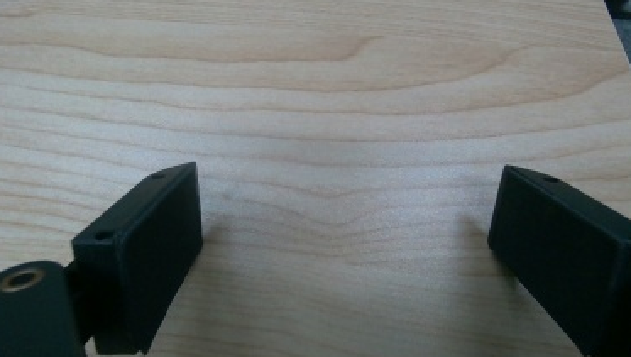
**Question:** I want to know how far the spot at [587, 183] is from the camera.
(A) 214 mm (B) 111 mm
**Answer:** B

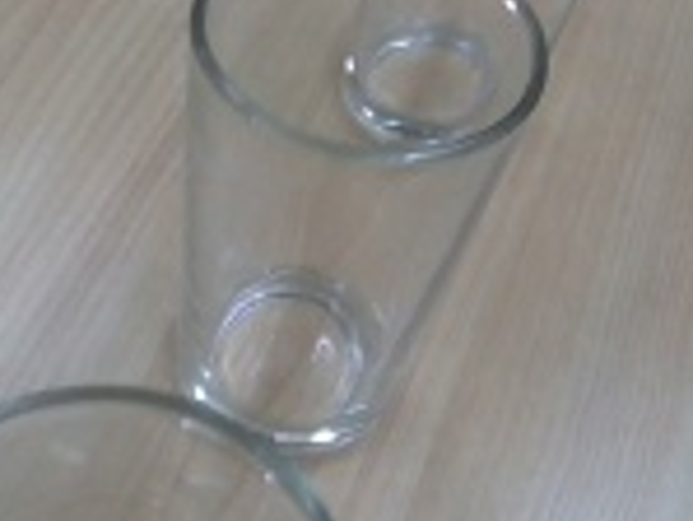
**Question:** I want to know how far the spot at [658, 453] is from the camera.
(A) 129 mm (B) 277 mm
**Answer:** B

